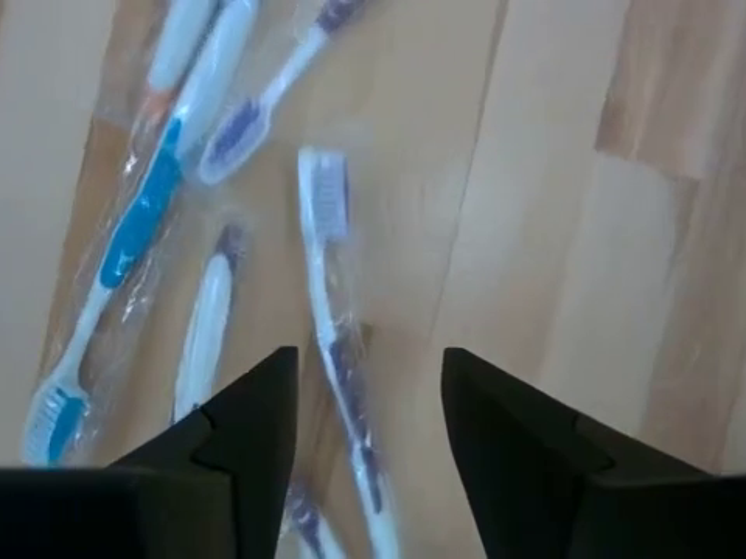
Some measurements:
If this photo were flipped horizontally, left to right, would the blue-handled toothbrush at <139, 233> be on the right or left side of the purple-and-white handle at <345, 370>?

right

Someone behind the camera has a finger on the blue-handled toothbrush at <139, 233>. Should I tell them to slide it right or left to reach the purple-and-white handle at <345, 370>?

right

